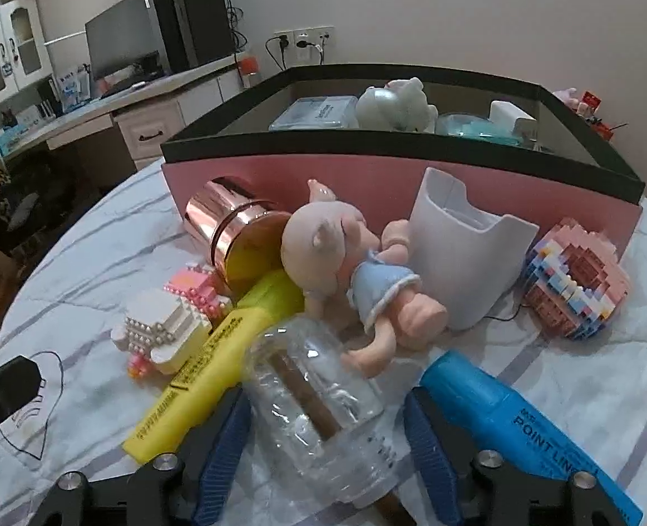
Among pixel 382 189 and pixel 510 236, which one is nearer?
pixel 510 236

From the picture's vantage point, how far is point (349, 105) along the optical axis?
0.27 m

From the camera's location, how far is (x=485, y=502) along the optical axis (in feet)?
0.18

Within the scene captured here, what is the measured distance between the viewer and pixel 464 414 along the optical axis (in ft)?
0.31

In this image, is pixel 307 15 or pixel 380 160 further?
pixel 307 15

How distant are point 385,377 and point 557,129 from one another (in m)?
0.27

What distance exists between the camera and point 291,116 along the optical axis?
0.861ft

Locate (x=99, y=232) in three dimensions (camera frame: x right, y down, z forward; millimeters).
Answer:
(-177, -30, 231)

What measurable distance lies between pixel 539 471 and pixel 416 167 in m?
0.13

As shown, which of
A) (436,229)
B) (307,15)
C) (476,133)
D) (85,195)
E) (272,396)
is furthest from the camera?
(85,195)

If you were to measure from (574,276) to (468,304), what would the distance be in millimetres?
61

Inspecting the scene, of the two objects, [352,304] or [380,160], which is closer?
[352,304]

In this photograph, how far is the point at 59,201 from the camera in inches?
53.23

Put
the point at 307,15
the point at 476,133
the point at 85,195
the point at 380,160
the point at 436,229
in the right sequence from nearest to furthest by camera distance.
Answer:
the point at 436,229 < the point at 380,160 < the point at 476,133 < the point at 307,15 < the point at 85,195

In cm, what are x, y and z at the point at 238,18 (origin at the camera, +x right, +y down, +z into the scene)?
(-35.3, -105.6, 115.8)

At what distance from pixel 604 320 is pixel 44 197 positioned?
1.95 meters

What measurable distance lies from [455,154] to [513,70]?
51.05 inches

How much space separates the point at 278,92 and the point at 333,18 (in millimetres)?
1094

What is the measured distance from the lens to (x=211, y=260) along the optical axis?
0.15 metres

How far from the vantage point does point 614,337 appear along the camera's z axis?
0.12 metres

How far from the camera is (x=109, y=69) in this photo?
123.9 centimetres

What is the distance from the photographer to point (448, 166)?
0.15 metres

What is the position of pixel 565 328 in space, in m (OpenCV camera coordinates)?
(0.104, 0.024, 0.119)
